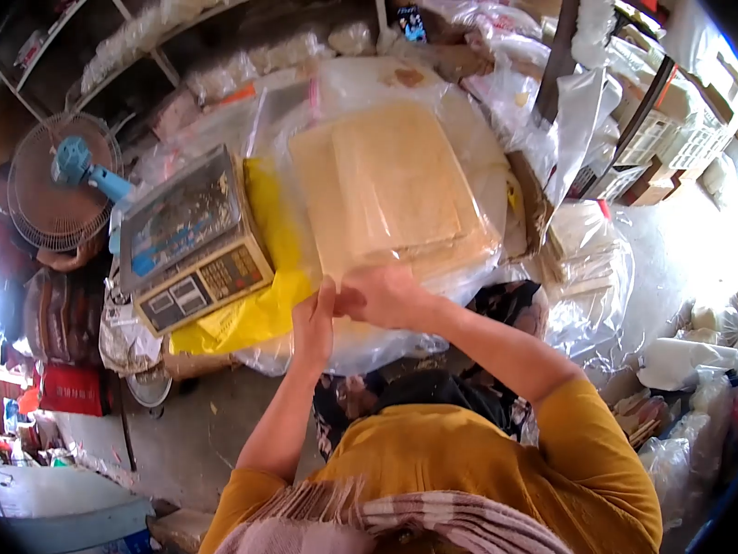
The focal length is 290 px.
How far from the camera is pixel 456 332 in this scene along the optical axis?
28.9 centimetres

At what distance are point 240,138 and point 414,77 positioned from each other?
50.0 cm

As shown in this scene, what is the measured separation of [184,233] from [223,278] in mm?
121

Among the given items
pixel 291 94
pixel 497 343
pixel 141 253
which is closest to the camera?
pixel 497 343

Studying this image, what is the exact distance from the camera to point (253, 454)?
0.956 ft

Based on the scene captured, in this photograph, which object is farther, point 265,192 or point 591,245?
point 591,245

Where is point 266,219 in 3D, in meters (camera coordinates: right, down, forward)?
(-0.207, -0.115, 0.540)

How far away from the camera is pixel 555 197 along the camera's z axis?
407mm

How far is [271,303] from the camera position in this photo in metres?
0.450

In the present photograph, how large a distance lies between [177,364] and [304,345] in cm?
45.5

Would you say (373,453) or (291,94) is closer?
(373,453)

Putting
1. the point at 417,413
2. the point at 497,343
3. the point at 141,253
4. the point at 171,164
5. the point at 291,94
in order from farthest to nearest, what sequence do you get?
1. the point at 291,94
2. the point at 171,164
3. the point at 141,253
4. the point at 417,413
5. the point at 497,343

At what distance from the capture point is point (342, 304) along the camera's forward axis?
36.0cm

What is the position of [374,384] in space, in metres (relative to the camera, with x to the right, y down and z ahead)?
(0.012, 0.216, 0.543)

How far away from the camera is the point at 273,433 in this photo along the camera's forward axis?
0.307 metres

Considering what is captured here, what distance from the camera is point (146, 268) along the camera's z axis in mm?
441

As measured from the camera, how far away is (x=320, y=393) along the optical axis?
52.4 cm

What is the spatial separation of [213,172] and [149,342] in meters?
0.444

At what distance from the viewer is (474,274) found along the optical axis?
49.1cm

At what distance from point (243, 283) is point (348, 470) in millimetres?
367

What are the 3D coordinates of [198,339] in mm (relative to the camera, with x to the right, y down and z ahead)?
(-368, 138, 524)

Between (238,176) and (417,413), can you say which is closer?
(417,413)

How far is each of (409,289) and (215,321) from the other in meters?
0.378
